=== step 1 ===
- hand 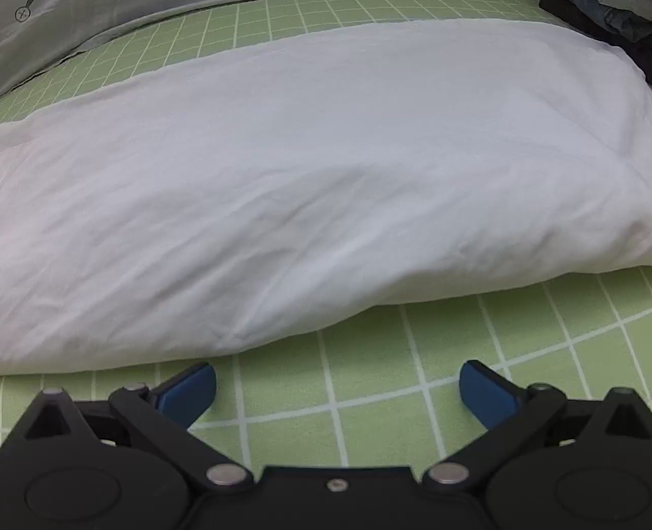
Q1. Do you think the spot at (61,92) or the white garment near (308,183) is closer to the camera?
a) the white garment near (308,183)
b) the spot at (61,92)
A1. a

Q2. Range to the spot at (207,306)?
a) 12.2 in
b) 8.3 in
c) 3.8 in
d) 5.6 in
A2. d

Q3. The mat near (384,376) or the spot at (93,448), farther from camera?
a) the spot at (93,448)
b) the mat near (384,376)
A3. b

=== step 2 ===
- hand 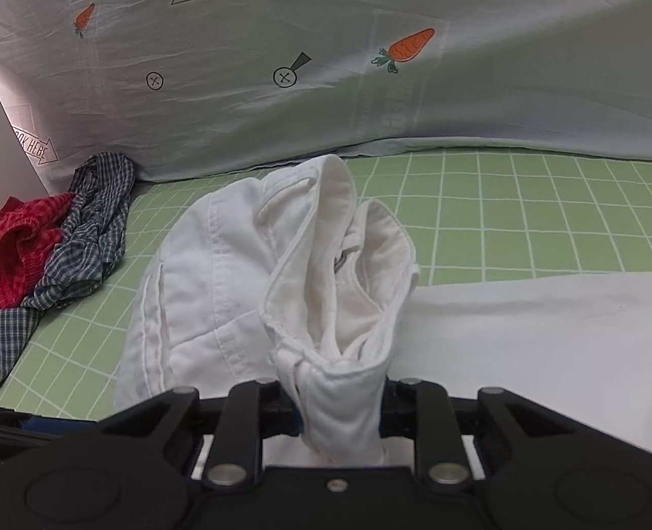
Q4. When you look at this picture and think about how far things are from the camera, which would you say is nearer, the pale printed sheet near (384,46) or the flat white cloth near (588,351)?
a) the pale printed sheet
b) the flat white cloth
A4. b

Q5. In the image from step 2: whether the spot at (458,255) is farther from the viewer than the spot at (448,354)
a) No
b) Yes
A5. b

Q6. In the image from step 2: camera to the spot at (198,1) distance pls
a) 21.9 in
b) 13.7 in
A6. b

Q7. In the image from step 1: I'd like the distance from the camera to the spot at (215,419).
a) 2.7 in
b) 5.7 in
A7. b

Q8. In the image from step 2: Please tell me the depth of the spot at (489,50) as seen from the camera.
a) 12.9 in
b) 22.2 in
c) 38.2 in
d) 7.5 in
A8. a

